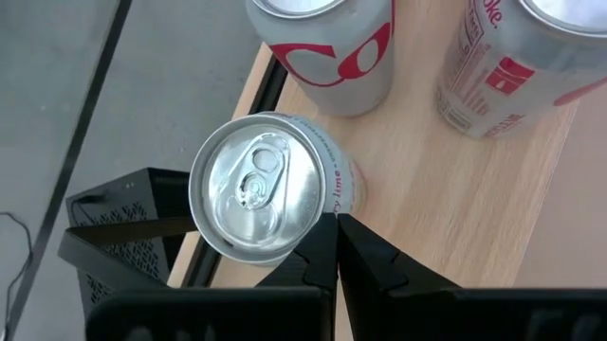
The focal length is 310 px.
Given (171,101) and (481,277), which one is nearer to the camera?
(481,277)

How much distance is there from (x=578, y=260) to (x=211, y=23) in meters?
1.43

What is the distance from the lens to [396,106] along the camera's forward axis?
0.841 ft

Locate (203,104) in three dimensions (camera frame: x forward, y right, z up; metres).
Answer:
(1.256, -0.421, 0.281)

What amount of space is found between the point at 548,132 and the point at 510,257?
0.09 meters

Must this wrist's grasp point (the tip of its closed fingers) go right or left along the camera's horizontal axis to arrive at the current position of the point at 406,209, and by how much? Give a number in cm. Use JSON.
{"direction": "right", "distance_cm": 6.8}

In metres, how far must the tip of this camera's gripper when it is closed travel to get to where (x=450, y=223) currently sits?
0.15

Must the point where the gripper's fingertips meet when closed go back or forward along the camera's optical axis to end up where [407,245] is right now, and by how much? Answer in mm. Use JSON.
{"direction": "forward", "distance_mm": 125}

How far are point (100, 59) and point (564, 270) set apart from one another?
1860mm

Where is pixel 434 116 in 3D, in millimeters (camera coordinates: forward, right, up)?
(245, 102, 46)

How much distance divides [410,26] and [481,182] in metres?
0.14

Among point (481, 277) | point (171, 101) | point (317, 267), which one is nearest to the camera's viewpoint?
point (317, 267)

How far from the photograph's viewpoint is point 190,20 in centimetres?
135.3

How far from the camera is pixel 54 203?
145.4 centimetres

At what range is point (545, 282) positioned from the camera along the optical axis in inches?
9.43

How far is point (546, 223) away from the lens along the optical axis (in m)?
0.24

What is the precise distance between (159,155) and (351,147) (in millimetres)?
1217

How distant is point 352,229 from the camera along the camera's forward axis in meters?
0.09

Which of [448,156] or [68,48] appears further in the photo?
[68,48]

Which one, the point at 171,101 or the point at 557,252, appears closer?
the point at 557,252

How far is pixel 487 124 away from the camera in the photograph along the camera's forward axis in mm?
197

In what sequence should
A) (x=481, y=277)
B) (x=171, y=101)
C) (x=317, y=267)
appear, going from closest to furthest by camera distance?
(x=317, y=267)
(x=481, y=277)
(x=171, y=101)

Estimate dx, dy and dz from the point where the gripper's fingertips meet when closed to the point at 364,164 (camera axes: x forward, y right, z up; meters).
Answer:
(0.148, 0.038, 0.027)

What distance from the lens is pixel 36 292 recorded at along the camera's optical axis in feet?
4.76

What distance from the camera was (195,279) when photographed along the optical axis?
0.31 metres

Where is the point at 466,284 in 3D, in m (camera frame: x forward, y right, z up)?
(0.216, 0.113, -0.079)

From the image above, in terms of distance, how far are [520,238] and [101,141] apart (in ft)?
5.34
